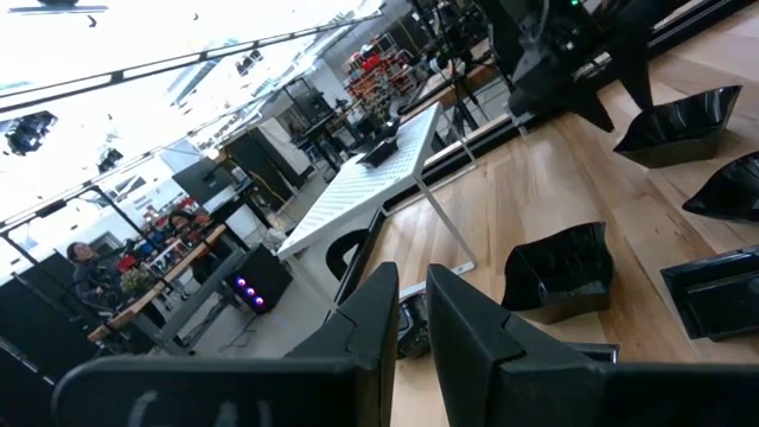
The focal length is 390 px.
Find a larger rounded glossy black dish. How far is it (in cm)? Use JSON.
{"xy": [560, 267], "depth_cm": 34.6}
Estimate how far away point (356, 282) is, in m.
0.637
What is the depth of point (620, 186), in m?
0.403
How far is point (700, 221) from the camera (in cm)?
30.5
